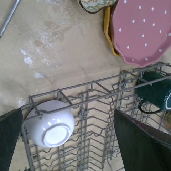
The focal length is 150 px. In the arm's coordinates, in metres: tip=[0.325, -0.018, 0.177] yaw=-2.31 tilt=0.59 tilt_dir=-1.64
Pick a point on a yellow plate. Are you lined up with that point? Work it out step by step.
Yellow plate: pixel (108, 32)
Spot straight below the gripper: (27, 61)
Error right in the picture: about 0.161 m
Error up in the picture: about 0.045 m
Picture right, in the arm's axes = (cos(yaw), sin(yaw)) = (cos(-2.31), sin(-2.31)) = (-0.674, -0.739)
Picture up, in the arm's axes = (-sin(yaw), cos(yaw)) = (0.739, -0.674)
Move = error right * picture right + error up * picture up = 0.161 * (-0.674, -0.739) + 0.045 * (0.739, -0.674) = (-0.075, -0.149) m
Target = tip + move = (0.325, -0.018) + (-0.075, -0.149) = (0.250, -0.167) m
Length of the move = sqrt((-0.075)^2 + (-0.149)^2) = 0.167 m
Lined up (within 0.02 m)? 0.167 >= 0.02, so no
